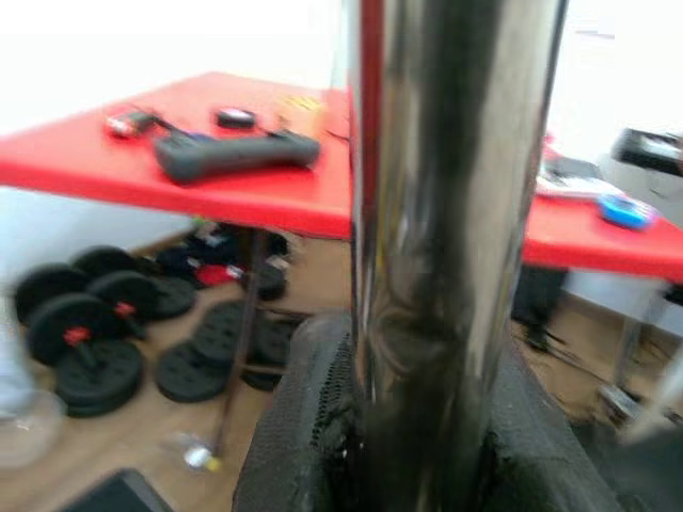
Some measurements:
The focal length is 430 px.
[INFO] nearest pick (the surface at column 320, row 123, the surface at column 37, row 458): The surface at column 320, row 123
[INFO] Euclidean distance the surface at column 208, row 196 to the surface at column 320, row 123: 32.3 cm
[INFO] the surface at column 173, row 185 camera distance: 51.0 cm
